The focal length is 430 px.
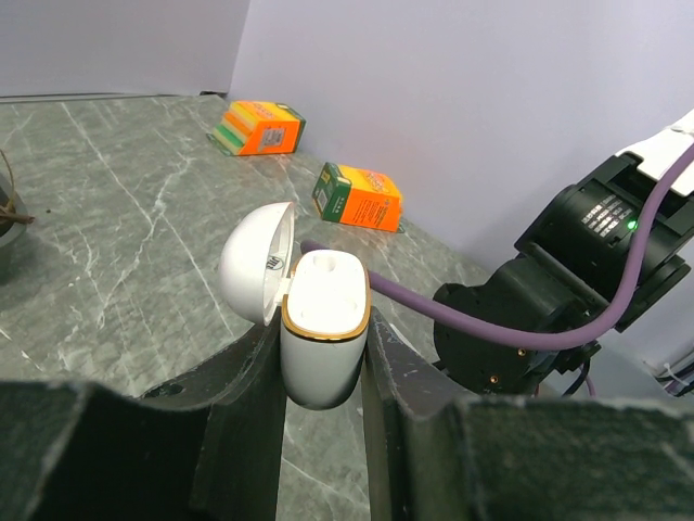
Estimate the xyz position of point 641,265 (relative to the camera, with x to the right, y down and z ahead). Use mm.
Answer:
(168, 1, 239)

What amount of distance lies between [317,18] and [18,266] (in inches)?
25.84

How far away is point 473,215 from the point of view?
0.776 metres

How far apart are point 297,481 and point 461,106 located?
0.627m

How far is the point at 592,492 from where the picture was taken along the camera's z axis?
3.0 cm

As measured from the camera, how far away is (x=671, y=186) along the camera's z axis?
25.5 centimetres

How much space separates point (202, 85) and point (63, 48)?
0.281 m

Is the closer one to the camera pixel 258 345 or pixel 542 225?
pixel 258 345

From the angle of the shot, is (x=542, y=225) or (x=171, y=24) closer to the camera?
(x=542, y=225)

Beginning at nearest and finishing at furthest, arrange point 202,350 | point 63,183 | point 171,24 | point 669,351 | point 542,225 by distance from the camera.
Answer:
point 542,225 → point 202,350 → point 63,183 → point 669,351 → point 171,24

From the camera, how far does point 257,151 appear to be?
2.464ft

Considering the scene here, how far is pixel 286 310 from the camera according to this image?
12.2 cm

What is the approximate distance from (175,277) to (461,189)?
0.523 m

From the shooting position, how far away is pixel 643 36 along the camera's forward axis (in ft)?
1.871

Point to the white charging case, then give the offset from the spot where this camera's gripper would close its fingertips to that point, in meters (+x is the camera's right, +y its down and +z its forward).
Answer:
(325,315), offset (0.000, -0.003, -0.028)

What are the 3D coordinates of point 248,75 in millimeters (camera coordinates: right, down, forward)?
(-208, -404, 910)

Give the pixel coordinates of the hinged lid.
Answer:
(255, 266)

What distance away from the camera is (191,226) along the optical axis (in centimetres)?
53.8

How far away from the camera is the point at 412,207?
32.65 inches
